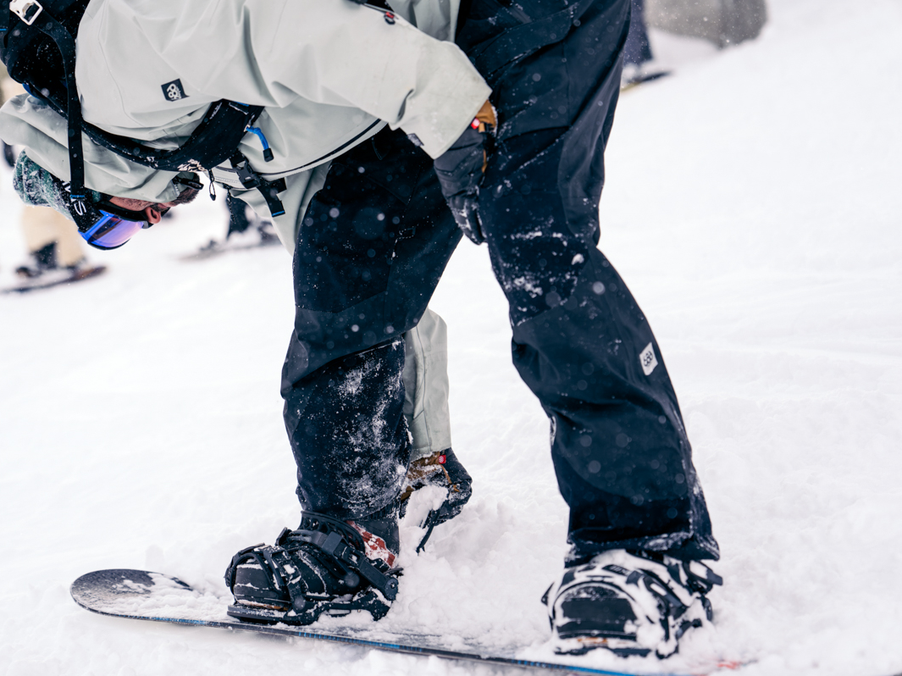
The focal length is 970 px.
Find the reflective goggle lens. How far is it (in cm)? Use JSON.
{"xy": [111, 231], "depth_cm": 188.6}
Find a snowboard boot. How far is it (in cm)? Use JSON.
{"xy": [629, 604], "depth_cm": 144.6}
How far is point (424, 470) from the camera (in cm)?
208.3
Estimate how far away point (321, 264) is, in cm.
181.1
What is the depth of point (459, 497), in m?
2.06
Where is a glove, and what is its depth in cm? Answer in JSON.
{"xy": [467, 171], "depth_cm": 150.8}
